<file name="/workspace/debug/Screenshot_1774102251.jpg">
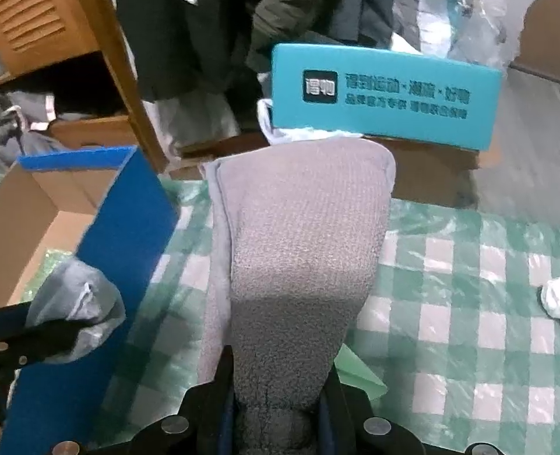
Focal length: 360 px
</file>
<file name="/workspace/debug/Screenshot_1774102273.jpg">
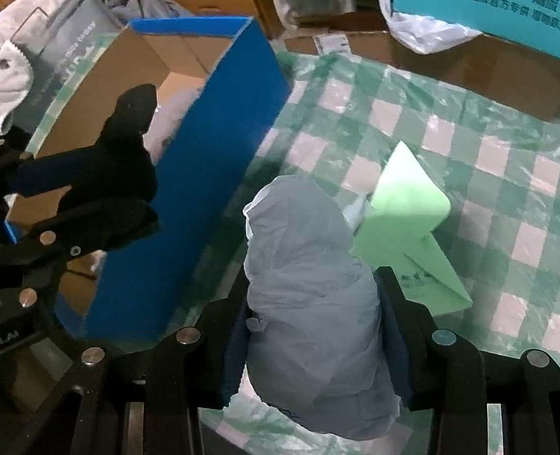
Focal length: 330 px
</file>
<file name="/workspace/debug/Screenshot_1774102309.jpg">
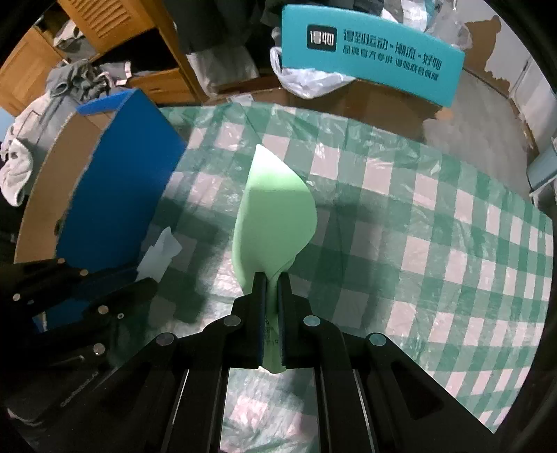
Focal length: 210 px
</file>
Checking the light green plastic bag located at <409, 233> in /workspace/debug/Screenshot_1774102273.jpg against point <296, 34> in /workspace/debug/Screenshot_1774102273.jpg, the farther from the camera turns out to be point <296, 34> in /workspace/debug/Screenshot_1774102273.jpg.
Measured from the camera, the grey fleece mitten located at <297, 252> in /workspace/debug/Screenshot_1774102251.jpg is 4.7in away.
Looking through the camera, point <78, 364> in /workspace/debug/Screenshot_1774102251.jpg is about 9.7in away.
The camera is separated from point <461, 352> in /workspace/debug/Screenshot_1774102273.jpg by 2.6in.
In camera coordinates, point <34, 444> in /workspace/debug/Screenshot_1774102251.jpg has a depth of 7.4in.
